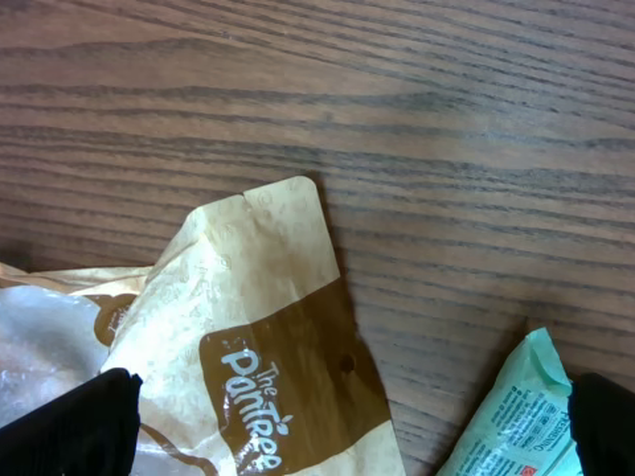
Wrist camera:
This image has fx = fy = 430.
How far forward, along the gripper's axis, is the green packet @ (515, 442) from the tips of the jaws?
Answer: 1.6in.
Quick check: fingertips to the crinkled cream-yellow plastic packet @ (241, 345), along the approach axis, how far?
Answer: 2.0in.
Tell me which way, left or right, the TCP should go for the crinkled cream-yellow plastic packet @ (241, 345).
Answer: Left.
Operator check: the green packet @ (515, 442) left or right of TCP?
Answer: Right.
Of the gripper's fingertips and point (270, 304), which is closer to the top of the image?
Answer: Point (270, 304).
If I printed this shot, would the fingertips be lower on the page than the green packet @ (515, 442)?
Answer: No.
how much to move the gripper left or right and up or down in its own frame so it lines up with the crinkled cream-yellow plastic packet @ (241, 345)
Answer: Left: 1.8in, down: 1.1in.
